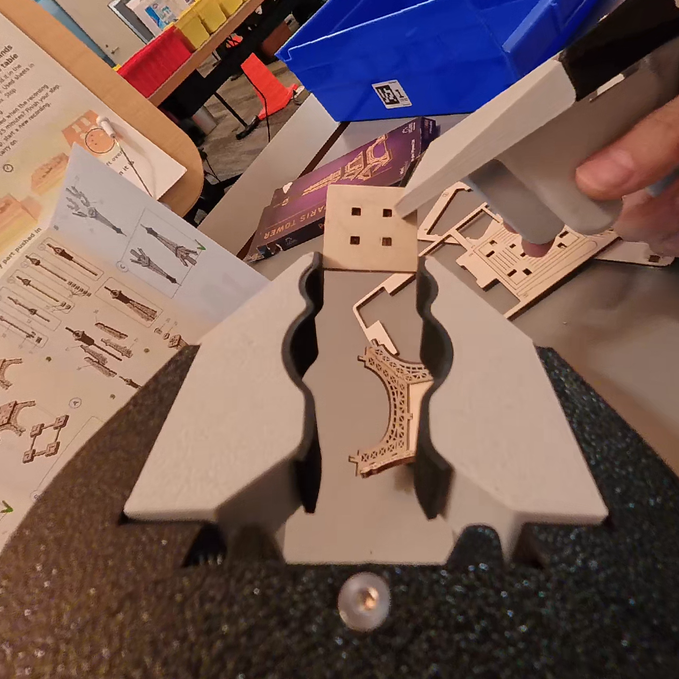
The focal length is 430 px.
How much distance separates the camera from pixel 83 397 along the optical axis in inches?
13.95

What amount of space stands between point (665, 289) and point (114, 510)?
0.752 ft

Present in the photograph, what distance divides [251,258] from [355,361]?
21.1 centimetres

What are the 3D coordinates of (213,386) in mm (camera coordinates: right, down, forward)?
(-24, 8, 88)

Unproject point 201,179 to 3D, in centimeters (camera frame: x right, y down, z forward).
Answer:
(-12.6, -15.0, 39.6)

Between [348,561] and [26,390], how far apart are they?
0.915 feet

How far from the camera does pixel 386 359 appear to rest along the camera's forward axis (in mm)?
239

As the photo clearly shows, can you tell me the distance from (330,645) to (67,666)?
2.7cm

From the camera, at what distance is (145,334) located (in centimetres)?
36.4

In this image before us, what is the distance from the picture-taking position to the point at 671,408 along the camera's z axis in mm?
168

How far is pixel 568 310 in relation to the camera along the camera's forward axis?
0.216 metres

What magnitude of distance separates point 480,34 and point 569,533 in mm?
339

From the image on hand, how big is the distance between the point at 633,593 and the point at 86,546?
7.2 centimetres

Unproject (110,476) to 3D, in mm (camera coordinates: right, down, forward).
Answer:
(-36, 21, 73)

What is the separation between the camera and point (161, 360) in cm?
36.7

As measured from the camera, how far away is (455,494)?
7.1 centimetres

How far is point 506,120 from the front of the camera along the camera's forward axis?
4.95 inches

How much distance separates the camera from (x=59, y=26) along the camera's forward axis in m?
0.360
